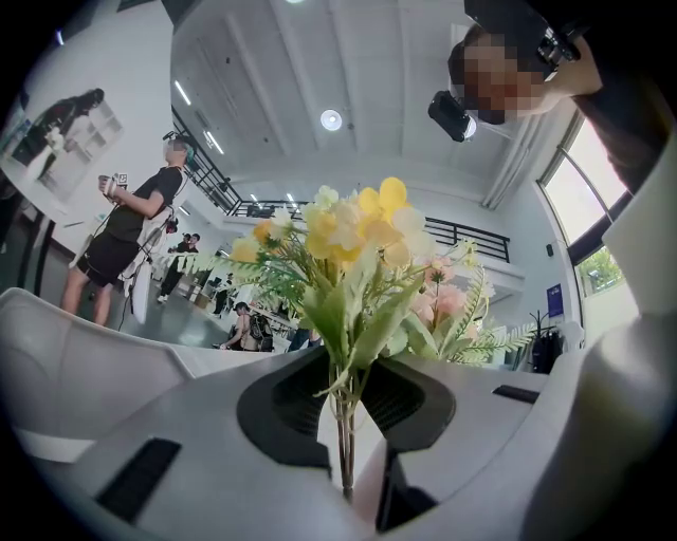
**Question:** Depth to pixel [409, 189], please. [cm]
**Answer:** Around 379.2 centimeters

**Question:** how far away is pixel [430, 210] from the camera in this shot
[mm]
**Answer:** Around 3468 millimeters

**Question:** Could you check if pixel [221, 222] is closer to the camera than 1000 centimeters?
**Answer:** Yep

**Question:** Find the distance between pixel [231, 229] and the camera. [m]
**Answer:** Around 3.930 meters

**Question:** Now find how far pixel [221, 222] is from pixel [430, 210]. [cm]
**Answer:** Around 579.9 centimeters

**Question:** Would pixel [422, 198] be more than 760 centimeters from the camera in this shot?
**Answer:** Nope

